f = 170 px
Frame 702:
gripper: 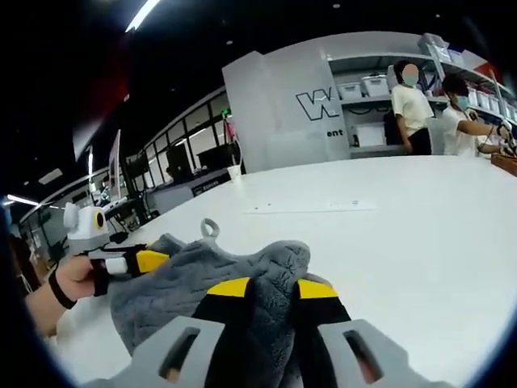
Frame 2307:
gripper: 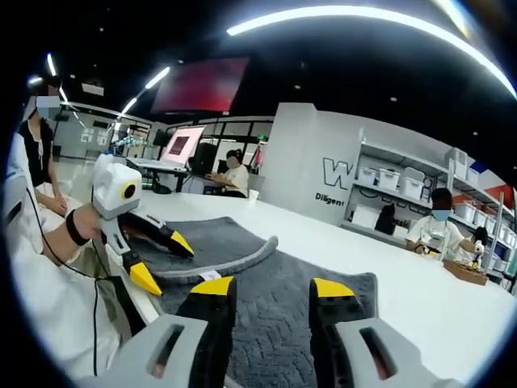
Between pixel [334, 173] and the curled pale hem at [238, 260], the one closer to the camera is the curled pale hem at [238, 260].
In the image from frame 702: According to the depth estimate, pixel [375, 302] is 0.11 m from the camera.
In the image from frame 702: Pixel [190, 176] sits 2.40 m from the camera.
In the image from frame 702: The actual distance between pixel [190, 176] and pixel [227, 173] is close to 0.59 m.
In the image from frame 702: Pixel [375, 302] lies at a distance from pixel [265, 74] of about 2.83 m.
